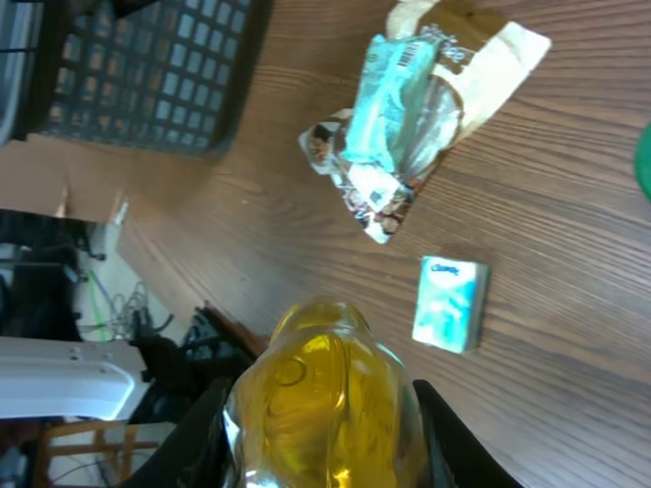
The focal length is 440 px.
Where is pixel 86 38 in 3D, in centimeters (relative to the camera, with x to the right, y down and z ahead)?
(-25.9, -22.3, 47.8)

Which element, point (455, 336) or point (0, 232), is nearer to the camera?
point (455, 336)

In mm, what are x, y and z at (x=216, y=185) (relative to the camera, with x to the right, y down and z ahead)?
(-171, -93, 695)

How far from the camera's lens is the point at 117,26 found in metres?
0.495

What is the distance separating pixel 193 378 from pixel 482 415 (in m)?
0.306

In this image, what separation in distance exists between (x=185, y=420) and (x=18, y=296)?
4.179 m

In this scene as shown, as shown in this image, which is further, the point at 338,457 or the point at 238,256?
the point at 238,256

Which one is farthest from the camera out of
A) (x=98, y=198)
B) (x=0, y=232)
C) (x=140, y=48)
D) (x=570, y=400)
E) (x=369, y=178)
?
(x=0, y=232)

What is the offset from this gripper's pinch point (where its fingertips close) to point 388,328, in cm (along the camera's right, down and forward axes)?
(6.0, 4.9, 33.9)

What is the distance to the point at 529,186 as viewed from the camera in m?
0.348

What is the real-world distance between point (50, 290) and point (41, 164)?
3307mm

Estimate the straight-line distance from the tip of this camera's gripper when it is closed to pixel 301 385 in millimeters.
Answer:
20

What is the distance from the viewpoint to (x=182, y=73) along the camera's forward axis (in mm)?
569

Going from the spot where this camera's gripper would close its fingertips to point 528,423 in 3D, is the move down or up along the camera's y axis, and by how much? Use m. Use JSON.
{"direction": "down", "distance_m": 0.104}

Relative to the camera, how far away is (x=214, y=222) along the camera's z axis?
2.252ft

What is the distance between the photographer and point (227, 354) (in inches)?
22.19

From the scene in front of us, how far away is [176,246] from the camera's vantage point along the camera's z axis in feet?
2.518

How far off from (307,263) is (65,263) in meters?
3.823

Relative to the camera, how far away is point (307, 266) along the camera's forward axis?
0.527m

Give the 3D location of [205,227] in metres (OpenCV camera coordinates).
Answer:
(-0.191, -0.027, 0.706)

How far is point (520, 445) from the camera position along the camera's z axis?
0.334 meters

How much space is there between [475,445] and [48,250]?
417.4 centimetres

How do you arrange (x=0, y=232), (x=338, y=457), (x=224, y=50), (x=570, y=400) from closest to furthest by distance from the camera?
(x=338, y=457) < (x=570, y=400) < (x=224, y=50) < (x=0, y=232)

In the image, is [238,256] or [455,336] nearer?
[455,336]

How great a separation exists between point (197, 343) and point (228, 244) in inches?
5.78

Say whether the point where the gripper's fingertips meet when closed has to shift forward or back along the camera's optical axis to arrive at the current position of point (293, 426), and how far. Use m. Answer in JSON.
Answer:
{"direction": "back", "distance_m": 0.021}

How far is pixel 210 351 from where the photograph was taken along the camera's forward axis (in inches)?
22.86
